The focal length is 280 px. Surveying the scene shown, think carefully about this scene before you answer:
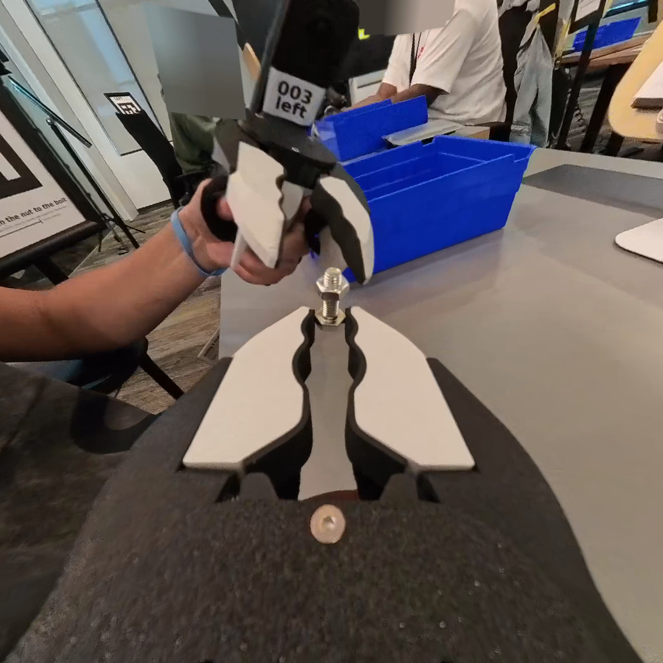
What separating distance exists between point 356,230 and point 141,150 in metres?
5.538

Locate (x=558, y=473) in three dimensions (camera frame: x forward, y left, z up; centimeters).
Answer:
(17.8, -14.6, -9.1)

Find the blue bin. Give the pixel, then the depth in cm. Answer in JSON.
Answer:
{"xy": [448, 201], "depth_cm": 35.1}

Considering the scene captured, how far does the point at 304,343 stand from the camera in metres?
0.101

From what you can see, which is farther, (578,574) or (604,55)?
(604,55)

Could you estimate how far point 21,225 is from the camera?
1.434 ft

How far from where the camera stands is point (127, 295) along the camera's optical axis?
12.99 inches

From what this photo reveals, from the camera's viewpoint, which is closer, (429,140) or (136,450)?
(136,450)

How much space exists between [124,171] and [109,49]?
1.354 meters

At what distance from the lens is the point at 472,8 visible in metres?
0.884

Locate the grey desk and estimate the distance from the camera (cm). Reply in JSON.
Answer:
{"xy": [502, 323], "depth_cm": 28.1}

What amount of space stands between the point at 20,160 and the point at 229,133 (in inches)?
20.80

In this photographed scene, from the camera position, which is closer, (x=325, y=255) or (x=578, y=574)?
(x=578, y=574)

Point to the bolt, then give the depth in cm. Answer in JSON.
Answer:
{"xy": [330, 305], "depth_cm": 12.6}

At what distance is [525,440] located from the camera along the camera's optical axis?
197mm

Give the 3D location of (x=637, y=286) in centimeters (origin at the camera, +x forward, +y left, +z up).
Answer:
(28.0, -30.8, 4.5)

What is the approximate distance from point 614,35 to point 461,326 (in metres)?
3.164

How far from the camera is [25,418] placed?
0.817ft

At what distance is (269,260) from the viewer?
5.02 inches

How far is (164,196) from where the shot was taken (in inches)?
178.68
